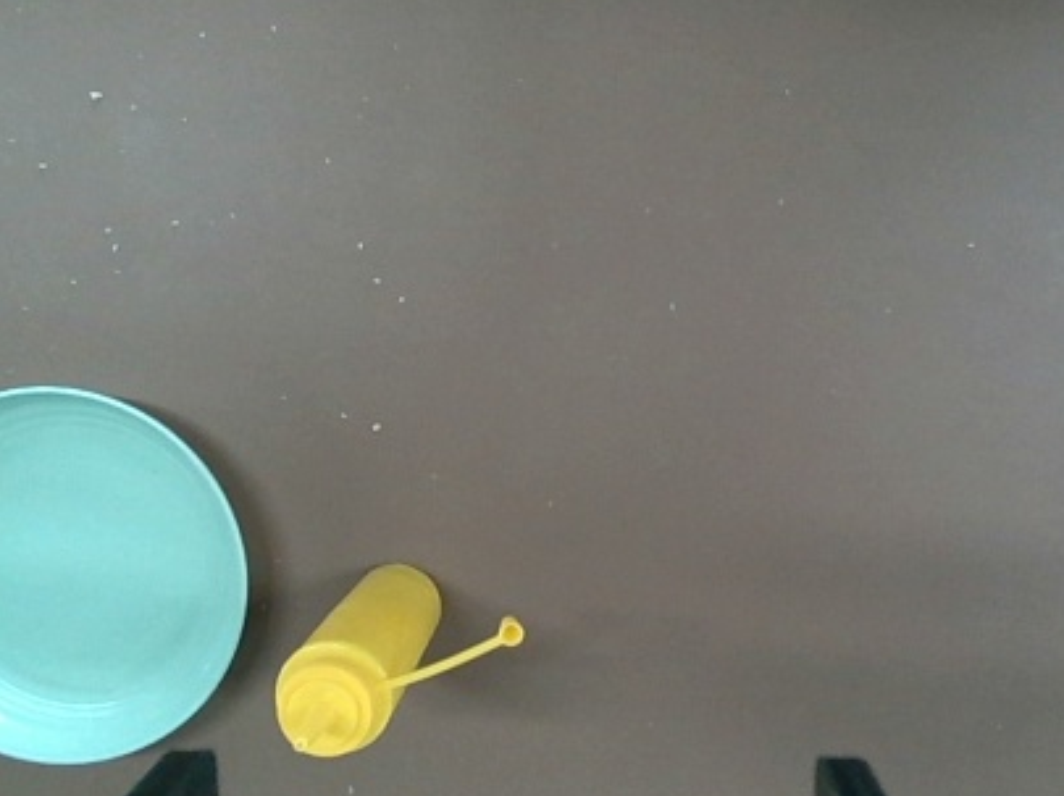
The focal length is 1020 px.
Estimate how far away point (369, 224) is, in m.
0.53
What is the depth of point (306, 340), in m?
0.54
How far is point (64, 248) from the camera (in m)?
0.53
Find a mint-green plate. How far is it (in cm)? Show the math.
Pixel: (51, 545)
Endpoints: (53, 387), (53, 763)
Size in the image = 763 - 387 = 376 px
Physical size ≈ 19.8 cm
Distance from the camera = focal length * physical size / size in the image = 1020 * 19.8 / 376 = 53.7 cm
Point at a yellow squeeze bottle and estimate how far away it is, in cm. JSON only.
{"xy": [342, 681], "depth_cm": 40.3}
